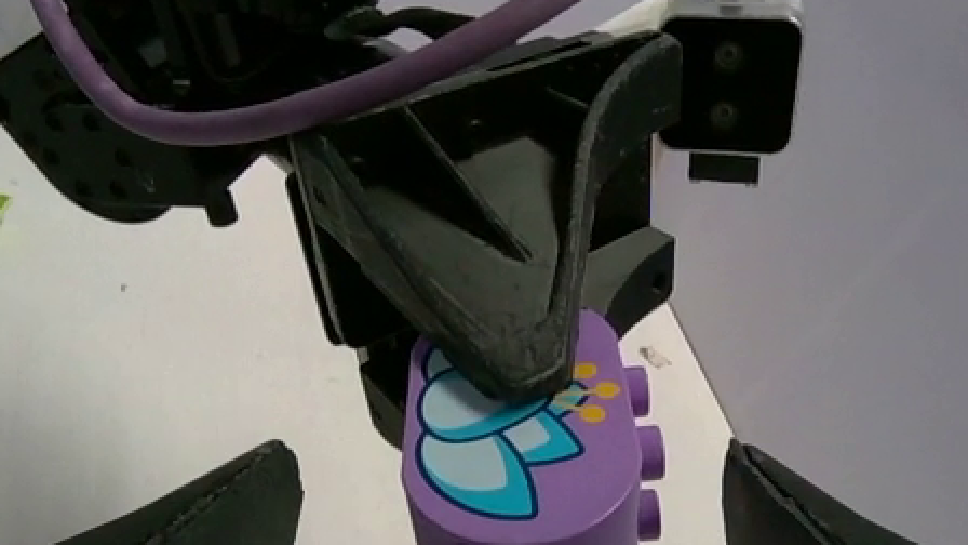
the purple lego at x=532, y=513 left/right from fingers	5 millimeters right
